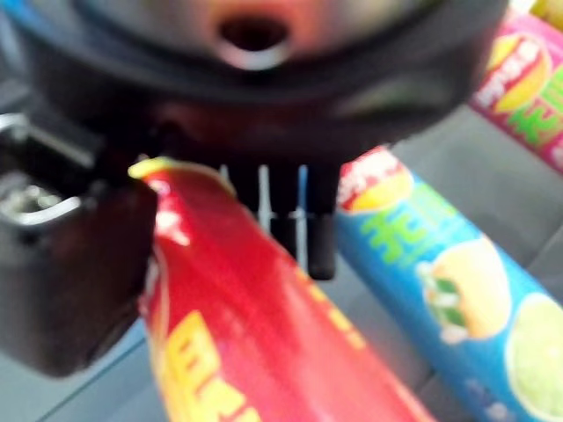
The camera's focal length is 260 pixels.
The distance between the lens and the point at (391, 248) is 13 cm.
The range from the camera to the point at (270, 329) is 6 cm.
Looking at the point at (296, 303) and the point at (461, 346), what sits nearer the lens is the point at (296, 303).
